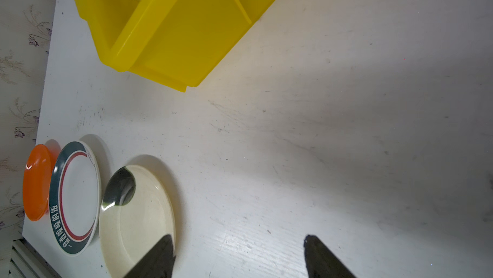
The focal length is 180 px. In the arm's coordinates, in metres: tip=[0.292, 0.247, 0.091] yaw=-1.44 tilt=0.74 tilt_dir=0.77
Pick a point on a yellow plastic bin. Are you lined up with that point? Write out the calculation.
Yellow plastic bin: pixel (166, 36)
Going straight down, the gripper lands at: (278, 208)
Error right in the image: about -0.070 m
Error up in the image: about 0.136 m
Image right, in the arm's axes = (cos(yaw), sin(yaw)) = (cos(-1.44), sin(-1.44)) = (0.130, -0.991)
Image up, in the arm's axes = (-sin(yaw), cos(yaw)) = (0.991, 0.130)
Move = error right * image right + error up * image up = -0.070 * (0.130, -0.991) + 0.136 * (0.991, 0.130) = (0.126, 0.087) m
New position = tip + move = (0.292, 0.247) + (0.126, 0.087) = (0.418, 0.334) m
Length of the move = sqrt(0.126^2 + 0.087^2) = 0.153 m
Lined up (within 0.02 m)? 0.153 >= 0.02, so no
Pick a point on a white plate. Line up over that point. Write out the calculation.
White plate: pixel (74, 195)
Going straight down, the gripper lands at: (278, 208)
Error right in the image: about -0.377 m
Error up in the image: about -0.017 m, after correcting for the viewing angle (in raw pixels, the point is above the landing spot)
Image right, in the arm's axes = (cos(yaw), sin(yaw)) = (cos(-1.44), sin(-1.44)) = (0.130, -0.991)
Image up, in the arm's axes = (-sin(yaw), cos(yaw)) = (0.991, 0.130)
Move = error right * image right + error up * image up = -0.377 * (0.130, -0.991) + (-0.017) * (0.991, 0.130) = (-0.066, 0.371) m
New position = tip + move = (0.292, 0.247) + (-0.066, 0.371) = (0.226, 0.618) m
Length of the move = sqrt((-0.066)^2 + 0.371^2) = 0.377 m
Already lined up (within 0.02 m)? 0.377 >= 0.02, so no
